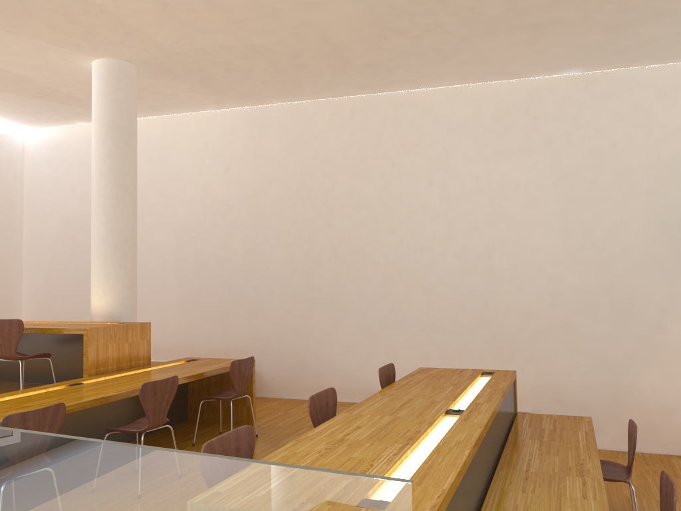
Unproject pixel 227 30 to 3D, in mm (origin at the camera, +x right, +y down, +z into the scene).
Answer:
(-995, -1969, 5174)

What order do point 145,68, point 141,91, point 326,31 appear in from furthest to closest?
1. point 141,91
2. point 145,68
3. point 326,31

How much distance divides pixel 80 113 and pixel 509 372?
619cm

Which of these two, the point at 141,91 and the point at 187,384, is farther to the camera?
the point at 141,91

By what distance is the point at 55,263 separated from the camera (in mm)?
8153

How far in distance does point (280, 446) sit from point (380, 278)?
2.33 meters

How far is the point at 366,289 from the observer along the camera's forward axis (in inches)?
257

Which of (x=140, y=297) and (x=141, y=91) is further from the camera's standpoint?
(x=140, y=297)

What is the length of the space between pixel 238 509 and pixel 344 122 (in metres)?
5.48

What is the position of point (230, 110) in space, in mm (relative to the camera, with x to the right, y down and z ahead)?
(-1353, -1787, 7252)

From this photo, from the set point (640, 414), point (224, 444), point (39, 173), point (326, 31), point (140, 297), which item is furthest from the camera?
point (39, 173)

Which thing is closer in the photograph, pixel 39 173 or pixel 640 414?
pixel 640 414

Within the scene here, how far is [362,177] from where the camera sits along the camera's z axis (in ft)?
21.6

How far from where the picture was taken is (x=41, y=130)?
329 inches

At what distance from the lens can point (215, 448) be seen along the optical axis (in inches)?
89.4

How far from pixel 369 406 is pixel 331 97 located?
14.3 feet

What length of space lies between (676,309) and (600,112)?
1995 mm

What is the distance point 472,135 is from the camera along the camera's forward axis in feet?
20.3

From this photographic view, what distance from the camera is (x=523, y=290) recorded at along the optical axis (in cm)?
593

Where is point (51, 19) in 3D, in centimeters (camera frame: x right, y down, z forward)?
(-245, -200, 501)

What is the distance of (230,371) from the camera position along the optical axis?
15.5 feet

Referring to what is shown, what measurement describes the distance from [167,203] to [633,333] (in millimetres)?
5518

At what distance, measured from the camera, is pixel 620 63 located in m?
5.58
